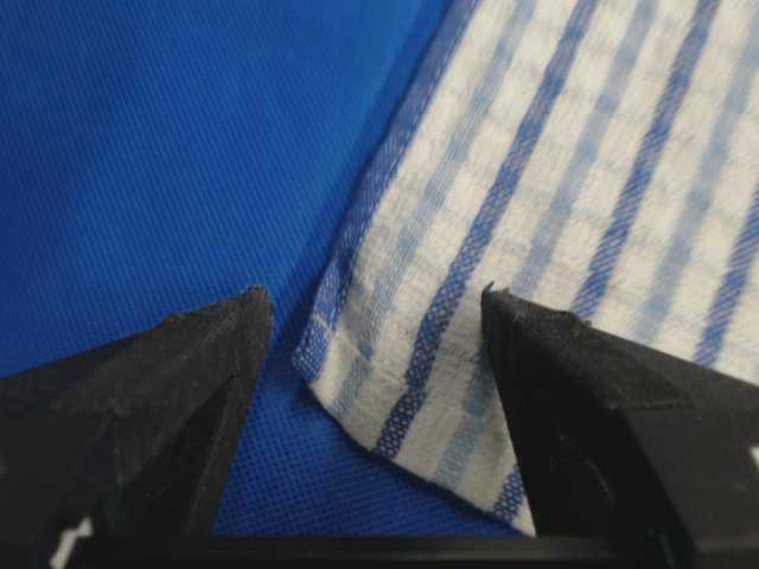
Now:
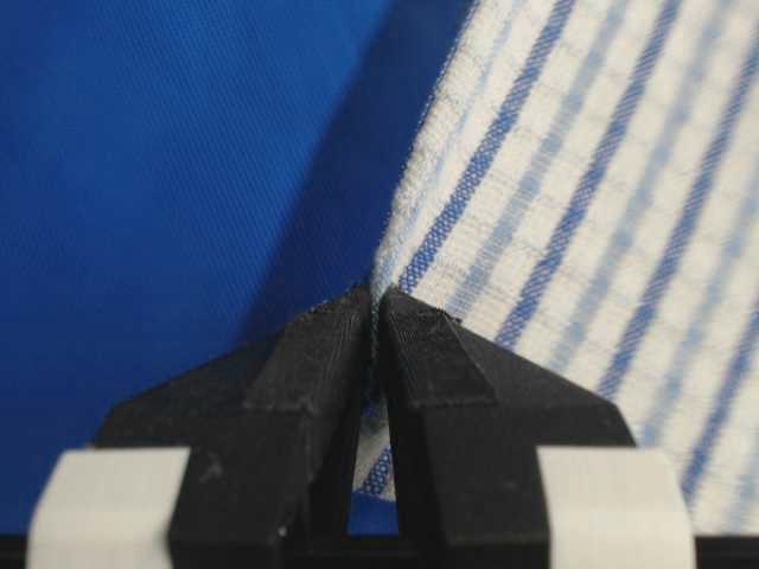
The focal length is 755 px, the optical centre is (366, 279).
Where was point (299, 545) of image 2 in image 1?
on the gripper
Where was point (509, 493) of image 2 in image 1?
on the gripper
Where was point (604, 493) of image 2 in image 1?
moved
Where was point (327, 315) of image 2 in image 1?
on the gripper
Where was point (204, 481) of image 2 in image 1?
on the gripper
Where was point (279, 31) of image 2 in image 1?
out of view
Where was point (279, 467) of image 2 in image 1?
on the gripper
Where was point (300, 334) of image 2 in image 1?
on the gripper
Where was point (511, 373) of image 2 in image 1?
on the gripper
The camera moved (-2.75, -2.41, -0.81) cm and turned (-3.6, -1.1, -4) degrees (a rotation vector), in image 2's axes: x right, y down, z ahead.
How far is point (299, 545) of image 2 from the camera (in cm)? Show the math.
In image 1: it moves with the camera, so can't triangulate
Depth ≈ 7.5 cm
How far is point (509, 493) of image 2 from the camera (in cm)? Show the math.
In image 1: it moves with the camera, so can't triangulate
Depth ≈ 7.2 cm
